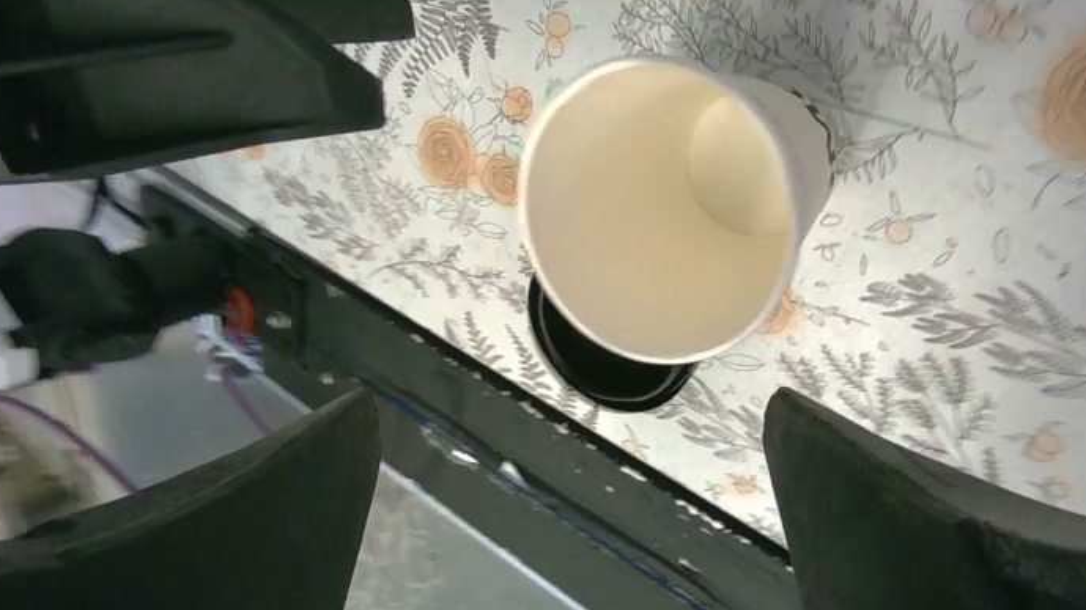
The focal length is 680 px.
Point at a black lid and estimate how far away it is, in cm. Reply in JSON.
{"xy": [620, 382], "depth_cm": 34.9}
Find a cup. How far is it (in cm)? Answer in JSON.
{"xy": [677, 169], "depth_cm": 29.0}
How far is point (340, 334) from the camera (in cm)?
47.7
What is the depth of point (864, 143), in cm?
25.9
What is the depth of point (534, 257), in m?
0.217
